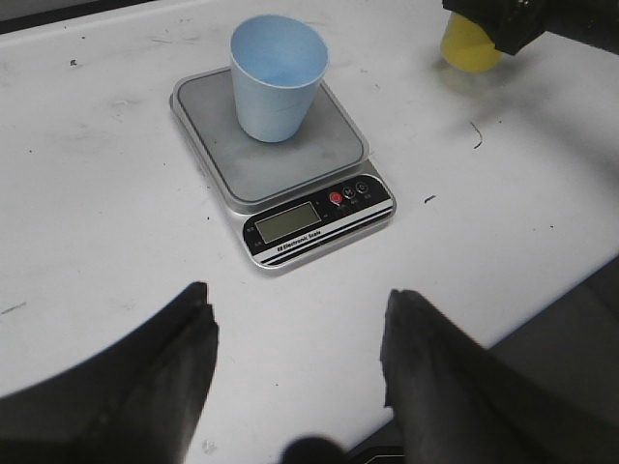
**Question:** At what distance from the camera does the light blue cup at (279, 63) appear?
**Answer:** 408 mm

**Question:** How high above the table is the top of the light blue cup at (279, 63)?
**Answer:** 122 mm

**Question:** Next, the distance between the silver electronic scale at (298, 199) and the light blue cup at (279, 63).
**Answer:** 118 mm

